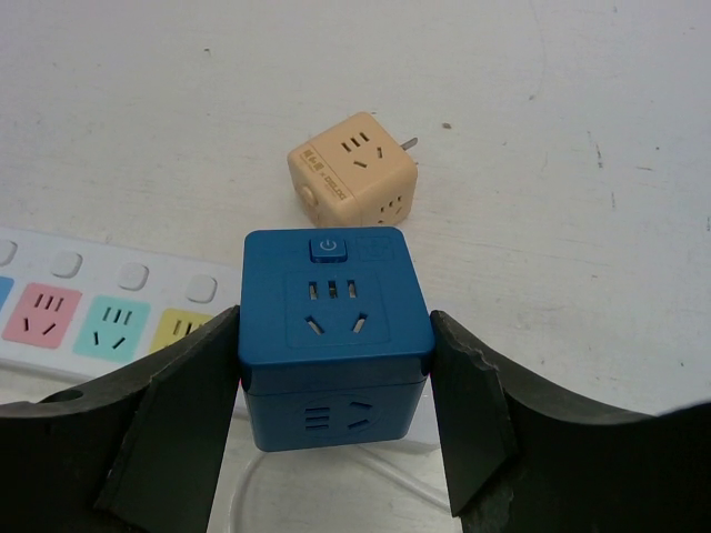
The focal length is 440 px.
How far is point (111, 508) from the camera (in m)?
0.07
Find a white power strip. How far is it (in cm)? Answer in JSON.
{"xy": [100, 317], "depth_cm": 23.9}
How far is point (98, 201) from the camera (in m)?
0.30
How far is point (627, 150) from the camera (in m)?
0.32
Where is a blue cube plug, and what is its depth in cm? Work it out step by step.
Location: (333, 323)
Endpoints: (238, 341), (434, 335)
Size in pixels = sqrt((434 - 238)**2 + (341 - 335)**2) = 196 px
Actual size ~ 5.7 cm
Depth = focal length * actual size / size in pixels = 440 * 5.7 / 196 = 12.8 cm
